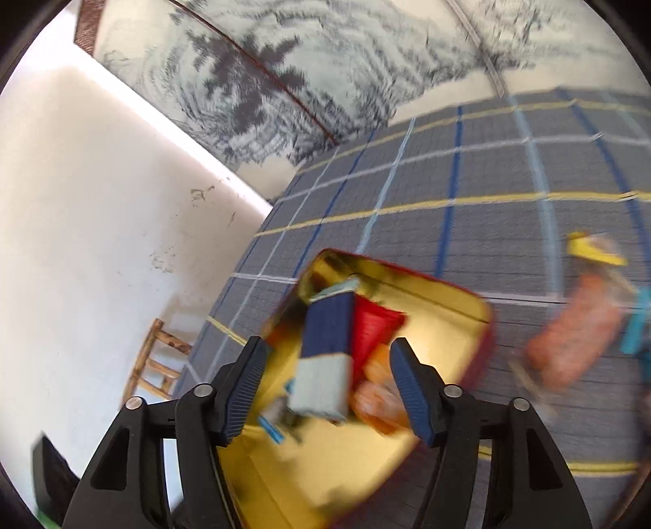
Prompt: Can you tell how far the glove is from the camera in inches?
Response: Glove not visible

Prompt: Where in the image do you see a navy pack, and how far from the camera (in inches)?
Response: x=328, y=350, 7.4 inches

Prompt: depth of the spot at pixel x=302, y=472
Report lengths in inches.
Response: 6.4

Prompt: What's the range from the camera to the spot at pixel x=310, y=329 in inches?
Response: 8.4

